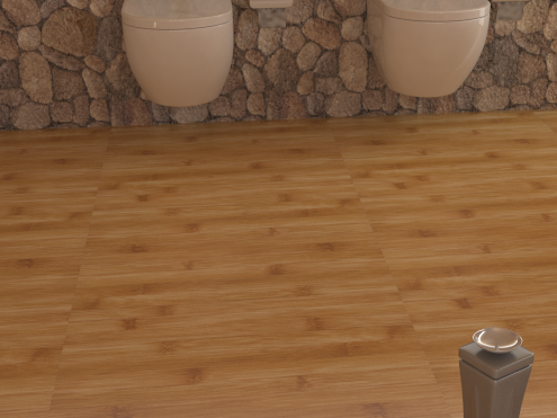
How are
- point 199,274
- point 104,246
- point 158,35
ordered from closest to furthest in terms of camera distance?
point 199,274
point 104,246
point 158,35

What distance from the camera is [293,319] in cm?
244

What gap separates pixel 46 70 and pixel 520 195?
180 centimetres

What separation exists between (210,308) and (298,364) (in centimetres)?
35

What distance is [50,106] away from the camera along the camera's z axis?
3832 millimetres

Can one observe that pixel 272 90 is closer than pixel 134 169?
No

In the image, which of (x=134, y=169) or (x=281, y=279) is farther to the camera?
(x=134, y=169)

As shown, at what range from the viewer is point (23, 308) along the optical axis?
8.31ft

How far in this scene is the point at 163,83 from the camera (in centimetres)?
341

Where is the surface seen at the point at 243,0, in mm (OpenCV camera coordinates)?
(-126, -763, 3741)

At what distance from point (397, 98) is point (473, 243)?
48.1 inches

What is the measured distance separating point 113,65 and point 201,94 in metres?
0.49

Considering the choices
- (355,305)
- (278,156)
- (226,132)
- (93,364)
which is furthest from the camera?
(226,132)

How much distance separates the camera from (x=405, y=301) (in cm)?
252

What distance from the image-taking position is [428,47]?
3368 millimetres

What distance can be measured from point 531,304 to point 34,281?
1301 mm

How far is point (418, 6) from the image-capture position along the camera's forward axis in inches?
133

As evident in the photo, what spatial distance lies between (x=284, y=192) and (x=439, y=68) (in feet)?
2.33

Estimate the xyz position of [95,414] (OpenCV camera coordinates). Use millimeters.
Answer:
(-383, 429, 2082)

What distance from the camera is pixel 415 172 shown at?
338 centimetres

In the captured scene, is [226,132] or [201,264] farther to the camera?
[226,132]

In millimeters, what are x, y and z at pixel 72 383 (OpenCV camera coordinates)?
(-452, 384, 2194)

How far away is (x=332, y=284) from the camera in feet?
8.57
